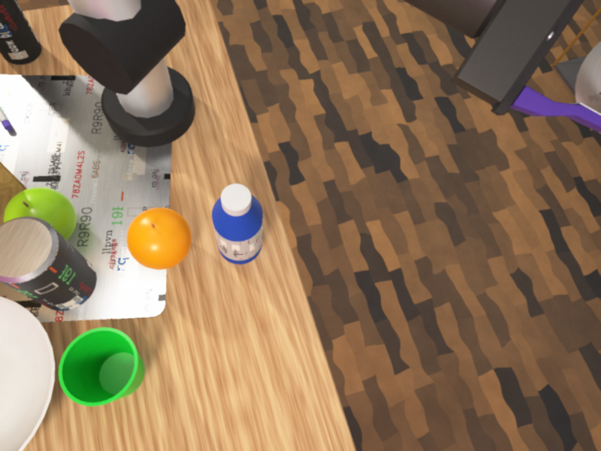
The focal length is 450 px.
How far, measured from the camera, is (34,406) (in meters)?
0.462

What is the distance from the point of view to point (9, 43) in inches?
23.81

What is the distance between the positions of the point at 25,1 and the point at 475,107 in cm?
180.7

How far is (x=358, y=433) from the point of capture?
1265 millimetres

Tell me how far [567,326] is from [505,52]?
146.7cm

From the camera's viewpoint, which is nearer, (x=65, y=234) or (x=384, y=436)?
(x=65, y=234)

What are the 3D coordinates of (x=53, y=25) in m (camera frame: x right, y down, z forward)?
(-0.370, -0.301, 0.680)

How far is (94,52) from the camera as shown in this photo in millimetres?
472

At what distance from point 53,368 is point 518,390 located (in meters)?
1.321

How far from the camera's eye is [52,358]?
0.450m

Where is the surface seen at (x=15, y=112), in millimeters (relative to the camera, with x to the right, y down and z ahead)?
(-386, -153, 614)

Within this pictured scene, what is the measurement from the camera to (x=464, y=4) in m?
0.248

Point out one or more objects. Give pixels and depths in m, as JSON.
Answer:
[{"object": "bottle", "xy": [238, 225], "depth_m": 0.467}, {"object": "can", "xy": [44, 264], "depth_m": 0.415}, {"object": "cup", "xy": [101, 367], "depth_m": 0.494}]

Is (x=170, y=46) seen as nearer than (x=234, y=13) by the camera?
Yes

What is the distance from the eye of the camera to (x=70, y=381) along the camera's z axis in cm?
43.0

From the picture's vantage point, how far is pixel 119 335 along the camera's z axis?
444mm

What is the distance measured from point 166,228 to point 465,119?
1.522 meters

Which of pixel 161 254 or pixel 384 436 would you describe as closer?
pixel 161 254
